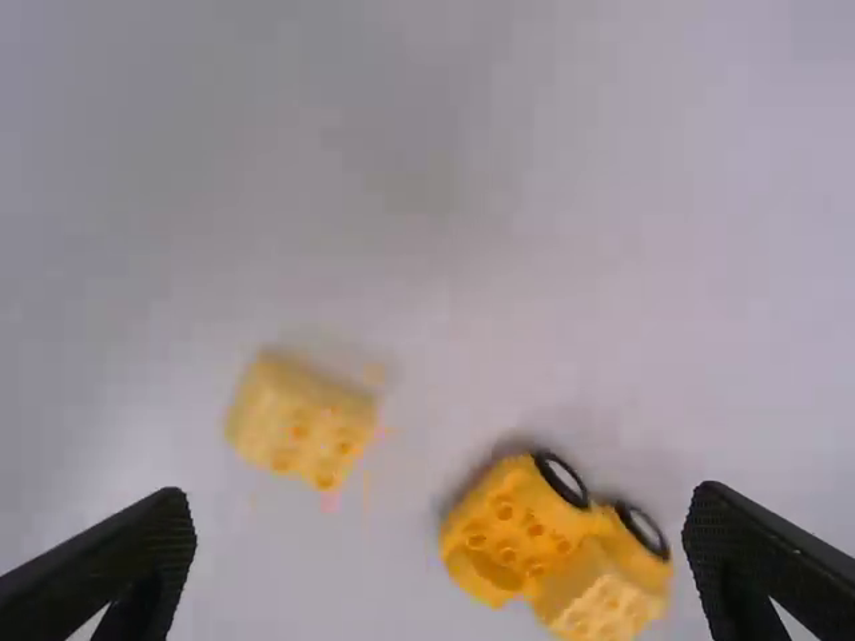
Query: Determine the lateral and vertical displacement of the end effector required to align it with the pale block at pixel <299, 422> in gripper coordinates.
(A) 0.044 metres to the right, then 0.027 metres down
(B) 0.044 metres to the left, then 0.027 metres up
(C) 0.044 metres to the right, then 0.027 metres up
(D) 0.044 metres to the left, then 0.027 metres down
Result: (D)
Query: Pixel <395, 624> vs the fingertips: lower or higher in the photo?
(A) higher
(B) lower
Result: (B)
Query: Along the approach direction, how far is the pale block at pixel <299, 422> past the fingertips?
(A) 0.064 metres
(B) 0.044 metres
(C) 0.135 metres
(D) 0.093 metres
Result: (A)
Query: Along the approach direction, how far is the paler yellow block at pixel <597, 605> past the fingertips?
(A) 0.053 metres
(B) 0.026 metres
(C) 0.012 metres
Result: (A)
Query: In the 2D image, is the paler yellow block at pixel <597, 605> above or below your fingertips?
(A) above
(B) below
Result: (B)
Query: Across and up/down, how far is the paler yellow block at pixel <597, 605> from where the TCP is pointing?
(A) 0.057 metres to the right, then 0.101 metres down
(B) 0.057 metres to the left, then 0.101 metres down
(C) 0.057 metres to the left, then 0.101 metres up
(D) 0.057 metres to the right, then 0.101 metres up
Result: (A)
